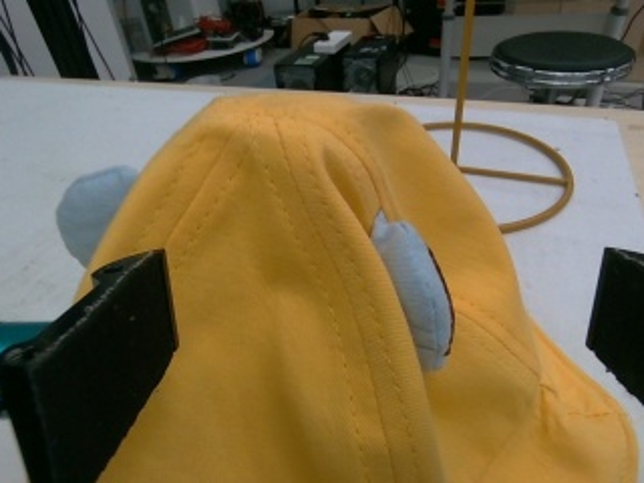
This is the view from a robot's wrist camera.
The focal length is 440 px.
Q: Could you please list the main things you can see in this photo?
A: Yellow hat, wire stand, black stool, white table, gripper fingers, cardboard box
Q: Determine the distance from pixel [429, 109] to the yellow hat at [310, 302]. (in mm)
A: 347
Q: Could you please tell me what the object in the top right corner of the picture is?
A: It is a round stool with a black seat and a shiny metal rim.
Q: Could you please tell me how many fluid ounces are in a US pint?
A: There are 16 US fluid ounces in one US pint.
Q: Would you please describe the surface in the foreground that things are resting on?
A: They are resting on a white tabletop in what looks like a cluttered workshop or lab.
